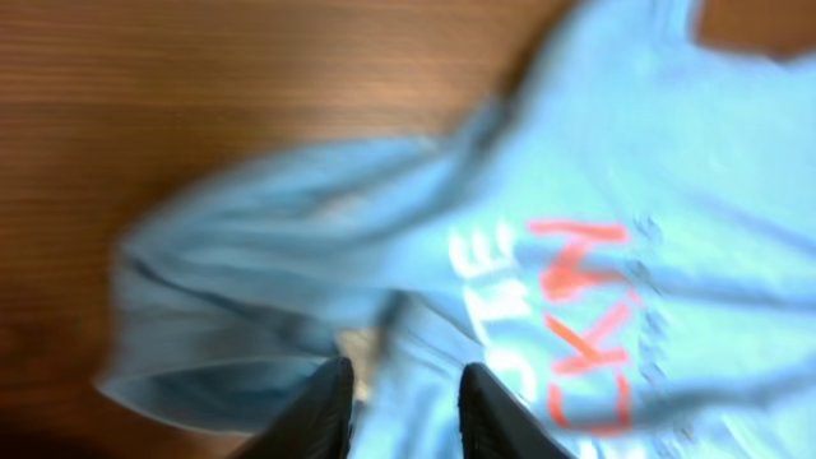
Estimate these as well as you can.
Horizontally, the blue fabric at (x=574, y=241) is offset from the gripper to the right.
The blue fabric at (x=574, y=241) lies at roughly twenty-three centimetres from the camera.
